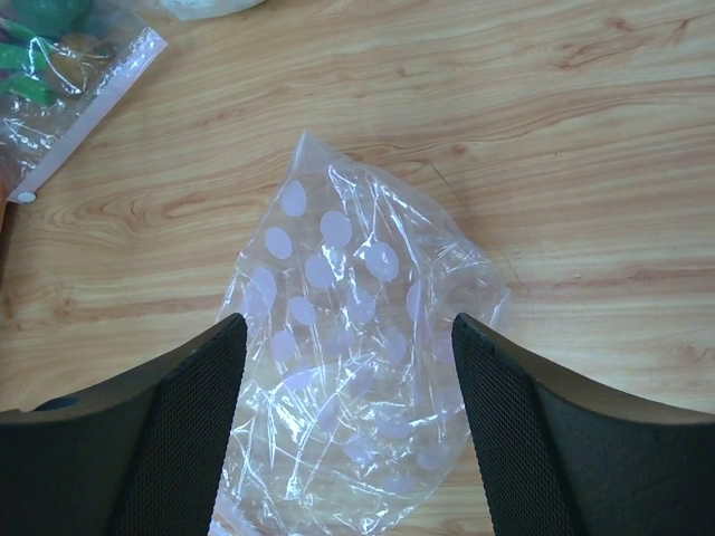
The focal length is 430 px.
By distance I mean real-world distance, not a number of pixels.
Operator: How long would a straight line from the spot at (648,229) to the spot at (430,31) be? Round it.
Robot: It comes to 23 centimetres.
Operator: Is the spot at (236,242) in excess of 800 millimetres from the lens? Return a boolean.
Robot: False
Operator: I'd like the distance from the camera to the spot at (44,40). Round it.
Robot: The depth is 41 centimetres.
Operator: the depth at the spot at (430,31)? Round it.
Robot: Looks like 35 centimetres.
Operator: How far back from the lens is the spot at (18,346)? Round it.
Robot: 48 centimetres.
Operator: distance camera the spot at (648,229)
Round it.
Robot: Roughly 30 centimetres from the viewpoint.
